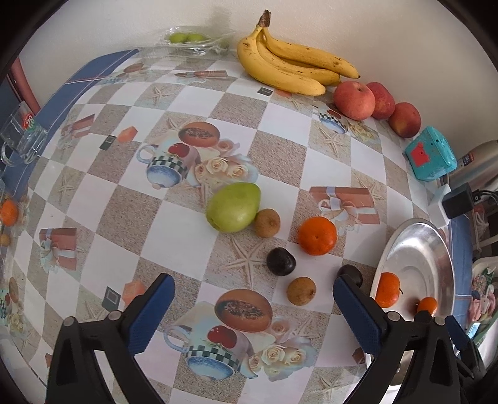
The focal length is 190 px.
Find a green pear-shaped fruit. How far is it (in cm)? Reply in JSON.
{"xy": [233, 207], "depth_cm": 15.2}
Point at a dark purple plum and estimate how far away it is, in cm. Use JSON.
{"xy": [281, 262], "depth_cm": 15.9}
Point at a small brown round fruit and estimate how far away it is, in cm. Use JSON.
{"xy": [300, 290], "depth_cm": 15.1}
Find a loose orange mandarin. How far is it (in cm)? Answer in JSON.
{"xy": [316, 235], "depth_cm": 16.2}
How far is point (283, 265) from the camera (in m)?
0.159
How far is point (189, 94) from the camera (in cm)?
22.9
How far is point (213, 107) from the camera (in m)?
0.225
